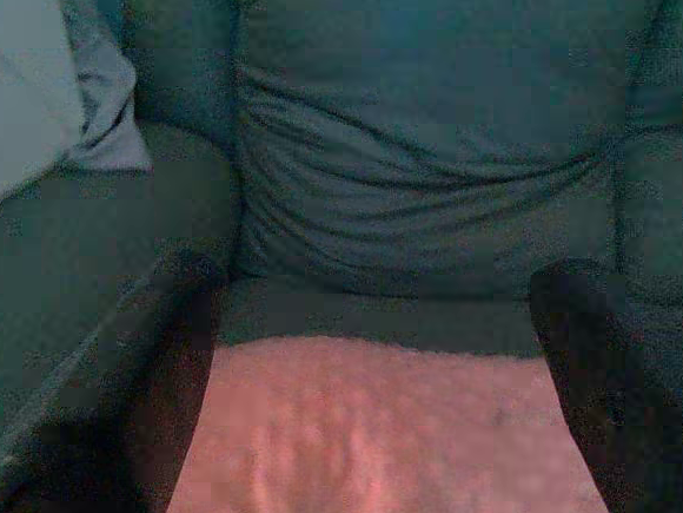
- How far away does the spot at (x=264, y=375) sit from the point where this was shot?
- 29.7 cm
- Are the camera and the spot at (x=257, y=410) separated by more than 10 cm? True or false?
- True
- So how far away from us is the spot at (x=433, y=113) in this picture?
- 52.4 cm
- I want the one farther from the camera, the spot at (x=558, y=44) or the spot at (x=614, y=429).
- The spot at (x=558, y=44)
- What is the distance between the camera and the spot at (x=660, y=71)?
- 57.3 cm
